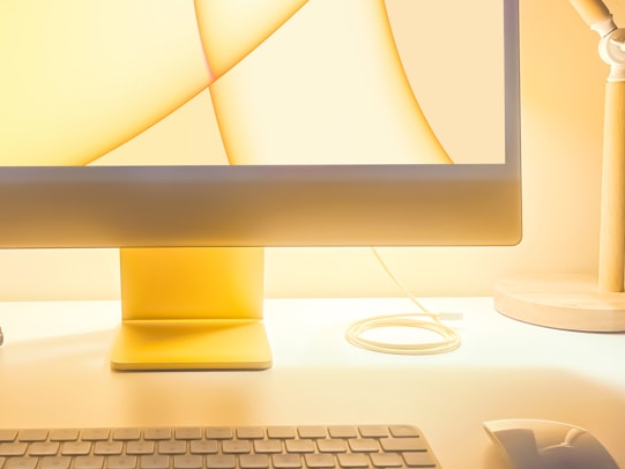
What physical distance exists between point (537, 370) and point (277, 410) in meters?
0.28

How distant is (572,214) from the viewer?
1.15m

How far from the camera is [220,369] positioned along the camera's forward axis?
78 centimetres

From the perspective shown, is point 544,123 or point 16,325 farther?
point 544,123

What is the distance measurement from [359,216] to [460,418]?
0.70ft

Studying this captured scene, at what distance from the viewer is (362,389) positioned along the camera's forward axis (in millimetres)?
753

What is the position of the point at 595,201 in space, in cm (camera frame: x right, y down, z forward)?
(37, -5, 115)

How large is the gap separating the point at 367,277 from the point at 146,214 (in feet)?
1.34

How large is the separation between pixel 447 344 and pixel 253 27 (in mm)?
380

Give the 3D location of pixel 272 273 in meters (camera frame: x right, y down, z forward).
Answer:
(-0.05, 0.05, 1.09)

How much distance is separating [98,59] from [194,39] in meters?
0.09

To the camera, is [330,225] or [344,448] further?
[330,225]

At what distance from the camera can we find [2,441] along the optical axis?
1.84ft

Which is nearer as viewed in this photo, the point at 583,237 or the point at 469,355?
the point at 469,355

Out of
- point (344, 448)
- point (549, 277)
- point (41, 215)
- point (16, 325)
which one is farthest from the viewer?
point (549, 277)

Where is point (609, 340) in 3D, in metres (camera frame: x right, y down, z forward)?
(0.31, 0.11, 0.94)

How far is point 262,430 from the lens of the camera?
1.98ft

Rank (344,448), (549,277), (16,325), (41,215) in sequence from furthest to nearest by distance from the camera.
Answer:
(549,277) → (16,325) → (41,215) → (344,448)

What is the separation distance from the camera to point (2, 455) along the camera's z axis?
544mm

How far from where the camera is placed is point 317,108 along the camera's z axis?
0.79 m

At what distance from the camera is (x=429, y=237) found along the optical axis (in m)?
0.83

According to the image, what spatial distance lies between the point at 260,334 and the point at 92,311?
258 millimetres

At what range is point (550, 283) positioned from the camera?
108cm
